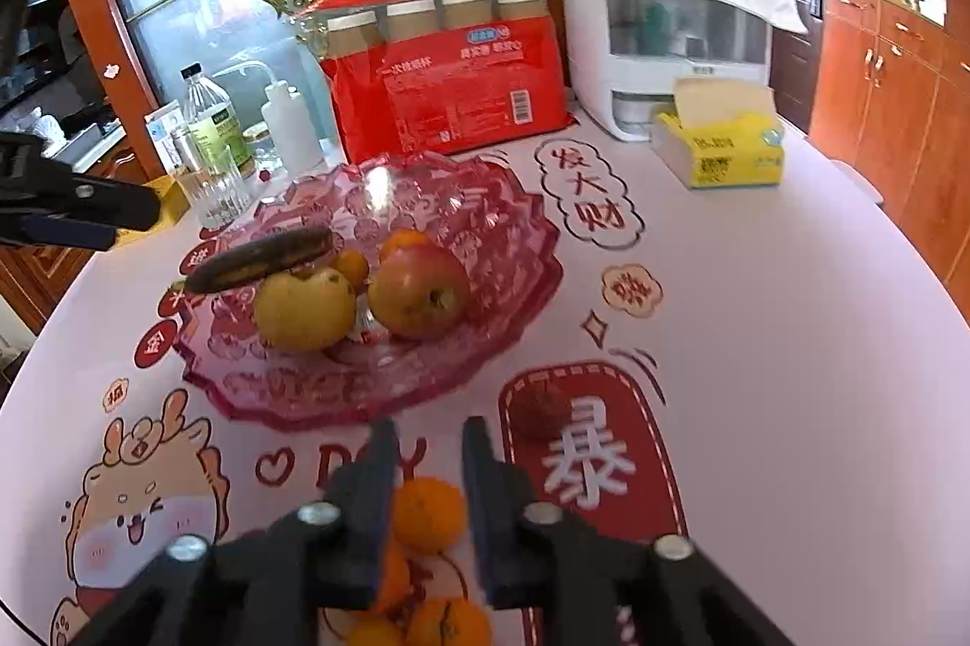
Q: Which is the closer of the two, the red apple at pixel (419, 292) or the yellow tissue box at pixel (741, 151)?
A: the red apple
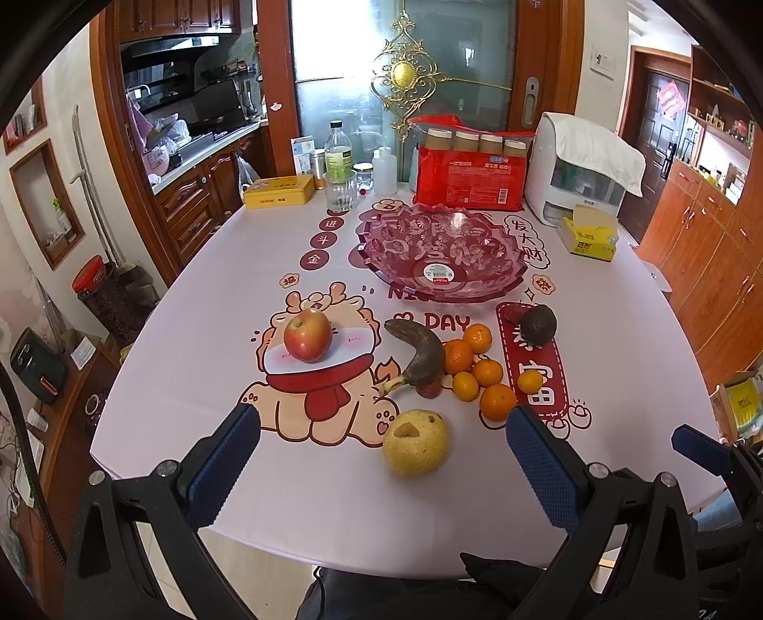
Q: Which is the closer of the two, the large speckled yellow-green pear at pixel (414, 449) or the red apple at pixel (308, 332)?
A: the large speckled yellow-green pear
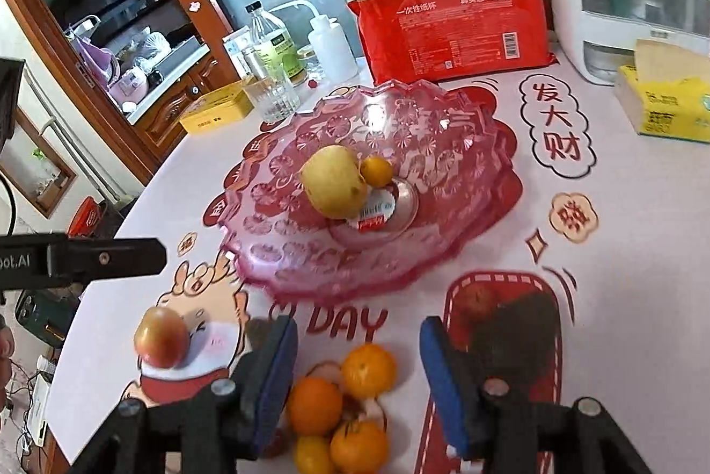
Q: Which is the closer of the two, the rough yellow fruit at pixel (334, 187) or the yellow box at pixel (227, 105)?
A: the rough yellow fruit
